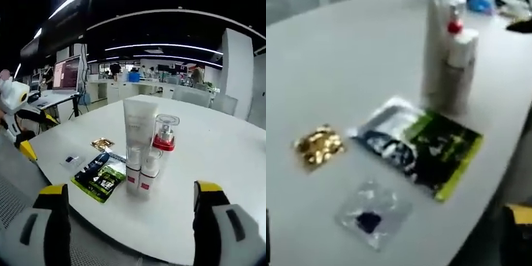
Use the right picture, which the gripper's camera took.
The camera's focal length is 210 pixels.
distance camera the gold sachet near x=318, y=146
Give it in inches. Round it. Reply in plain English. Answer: I'd say 11 in.
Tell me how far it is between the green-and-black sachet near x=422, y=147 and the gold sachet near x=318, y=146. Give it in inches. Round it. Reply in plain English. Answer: It's about 6 in.
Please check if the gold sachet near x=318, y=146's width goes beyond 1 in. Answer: Yes
